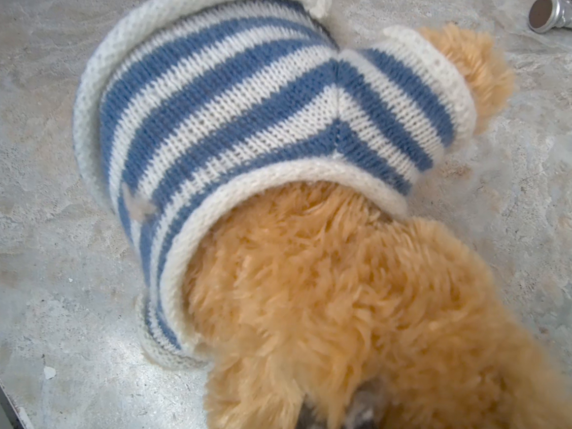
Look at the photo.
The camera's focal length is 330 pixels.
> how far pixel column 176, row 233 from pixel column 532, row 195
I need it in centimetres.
25.7cm.
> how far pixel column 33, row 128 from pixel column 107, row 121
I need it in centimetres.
24.8cm.
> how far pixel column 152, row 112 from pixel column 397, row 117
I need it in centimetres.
7.3cm.
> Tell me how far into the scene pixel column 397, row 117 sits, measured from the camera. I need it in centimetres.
9.8cm.
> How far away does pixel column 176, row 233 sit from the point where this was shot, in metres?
0.101m.
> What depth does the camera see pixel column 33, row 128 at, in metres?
0.305m.
